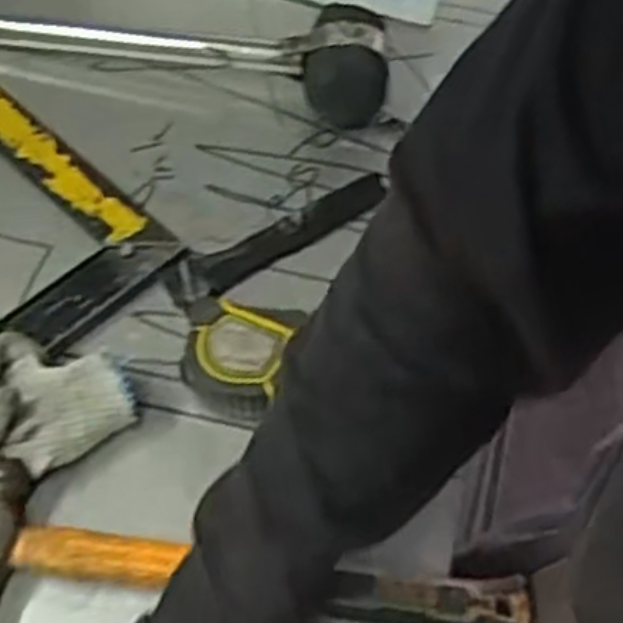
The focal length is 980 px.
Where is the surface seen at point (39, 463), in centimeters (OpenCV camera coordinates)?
(-14.9, 8.3, 56.6)

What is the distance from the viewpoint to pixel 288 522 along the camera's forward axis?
432mm

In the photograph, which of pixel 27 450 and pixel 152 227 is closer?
pixel 27 450

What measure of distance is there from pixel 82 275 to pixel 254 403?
0.531 feet

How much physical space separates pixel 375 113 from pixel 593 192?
1.243 ft

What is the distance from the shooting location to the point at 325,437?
16.65 inches

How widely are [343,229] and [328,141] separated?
0.267ft

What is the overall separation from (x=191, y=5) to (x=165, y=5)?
0.070ft

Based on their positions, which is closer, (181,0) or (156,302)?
(156,302)

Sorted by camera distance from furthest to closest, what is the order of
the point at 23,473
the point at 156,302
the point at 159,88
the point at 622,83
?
the point at 159,88, the point at 156,302, the point at 23,473, the point at 622,83

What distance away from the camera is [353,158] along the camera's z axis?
708 mm

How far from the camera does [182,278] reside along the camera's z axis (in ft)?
2.111

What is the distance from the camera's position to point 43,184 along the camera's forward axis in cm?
69.0

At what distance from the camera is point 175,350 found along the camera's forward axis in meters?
0.628

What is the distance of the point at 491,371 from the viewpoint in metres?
0.417

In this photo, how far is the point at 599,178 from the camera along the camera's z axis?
0.337 meters

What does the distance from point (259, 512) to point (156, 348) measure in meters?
0.213

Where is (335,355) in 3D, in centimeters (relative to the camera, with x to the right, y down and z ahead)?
(1.1, 1.9, 41.9)

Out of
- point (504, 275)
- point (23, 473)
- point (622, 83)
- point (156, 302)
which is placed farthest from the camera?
point (156, 302)

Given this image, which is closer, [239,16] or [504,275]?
[504,275]

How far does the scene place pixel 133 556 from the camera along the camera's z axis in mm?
537

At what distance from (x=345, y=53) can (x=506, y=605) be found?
14.69 inches

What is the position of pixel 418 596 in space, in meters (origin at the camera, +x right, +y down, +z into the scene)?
(0.057, 0.150, 0.527)
